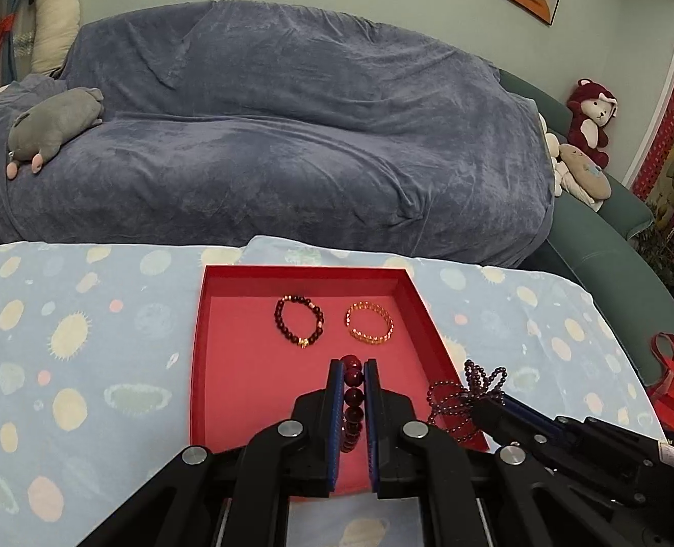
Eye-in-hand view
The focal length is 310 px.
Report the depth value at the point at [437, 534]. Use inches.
approximately 1.5 inches

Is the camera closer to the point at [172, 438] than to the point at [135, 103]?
yes

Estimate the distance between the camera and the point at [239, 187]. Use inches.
approximately 29.9 inches

